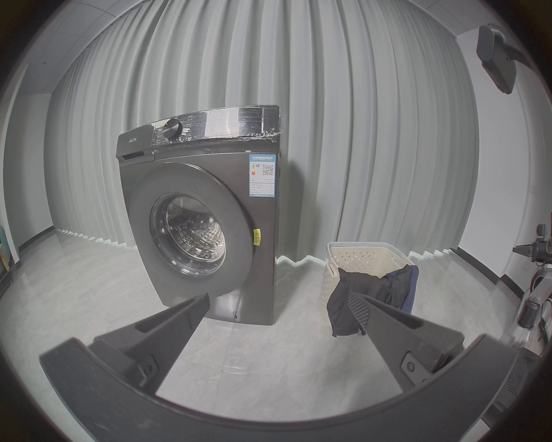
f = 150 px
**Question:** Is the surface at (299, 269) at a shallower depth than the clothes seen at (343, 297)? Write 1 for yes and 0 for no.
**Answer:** 0

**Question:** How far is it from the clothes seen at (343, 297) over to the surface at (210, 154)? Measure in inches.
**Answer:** 24.0in.

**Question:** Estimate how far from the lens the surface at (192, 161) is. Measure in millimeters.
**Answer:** 362mm.

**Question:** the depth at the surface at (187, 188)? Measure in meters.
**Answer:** 0.366m.

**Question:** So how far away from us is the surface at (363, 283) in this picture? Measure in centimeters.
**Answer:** 43.3cm.

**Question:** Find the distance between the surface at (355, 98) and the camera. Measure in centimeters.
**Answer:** 72.7cm.

